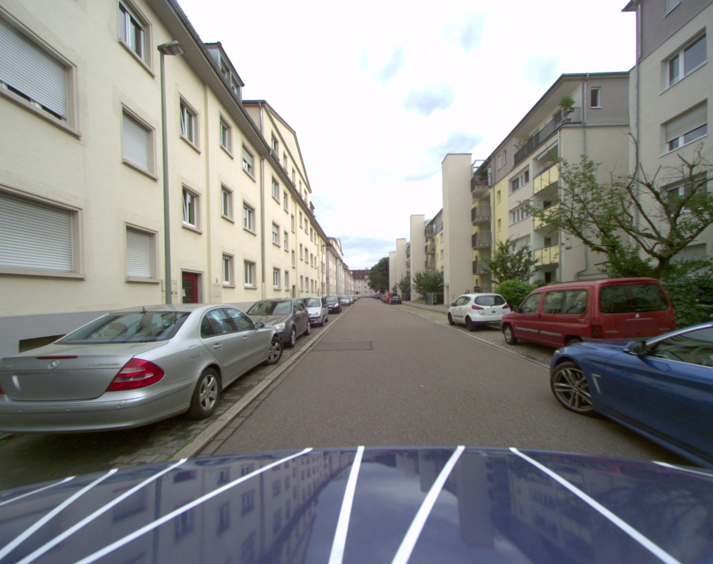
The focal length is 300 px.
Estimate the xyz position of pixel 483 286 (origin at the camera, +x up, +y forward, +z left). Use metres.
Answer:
(-0.51, 32.57, -14.24)

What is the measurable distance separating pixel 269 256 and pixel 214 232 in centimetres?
645

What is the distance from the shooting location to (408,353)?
797 cm

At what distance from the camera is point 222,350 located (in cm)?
429

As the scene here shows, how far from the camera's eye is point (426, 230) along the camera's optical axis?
54956mm

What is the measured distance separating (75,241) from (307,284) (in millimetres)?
25704

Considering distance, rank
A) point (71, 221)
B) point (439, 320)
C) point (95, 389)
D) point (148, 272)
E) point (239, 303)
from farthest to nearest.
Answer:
point (439, 320)
point (239, 303)
point (148, 272)
point (71, 221)
point (95, 389)

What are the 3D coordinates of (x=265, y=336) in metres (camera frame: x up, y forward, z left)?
(-1.16, 6.21, 1.88)

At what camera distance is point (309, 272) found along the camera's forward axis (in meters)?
32.5

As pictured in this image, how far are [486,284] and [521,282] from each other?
12.5m

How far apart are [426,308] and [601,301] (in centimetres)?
2489

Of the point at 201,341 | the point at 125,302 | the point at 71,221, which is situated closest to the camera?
the point at 201,341

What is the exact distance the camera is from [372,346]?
30.8ft

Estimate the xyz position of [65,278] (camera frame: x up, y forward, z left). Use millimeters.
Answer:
(58, 6485, 6206)

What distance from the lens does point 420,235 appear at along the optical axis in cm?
5589

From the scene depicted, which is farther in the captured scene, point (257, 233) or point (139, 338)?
point (257, 233)

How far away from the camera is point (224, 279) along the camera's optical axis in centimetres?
1374

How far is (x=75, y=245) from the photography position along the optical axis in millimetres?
6593

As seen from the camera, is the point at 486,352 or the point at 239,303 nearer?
the point at 486,352

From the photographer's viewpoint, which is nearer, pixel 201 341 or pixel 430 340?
pixel 201 341

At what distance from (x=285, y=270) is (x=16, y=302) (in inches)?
685

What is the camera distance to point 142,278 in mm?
8688

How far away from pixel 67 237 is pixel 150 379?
19.2 feet
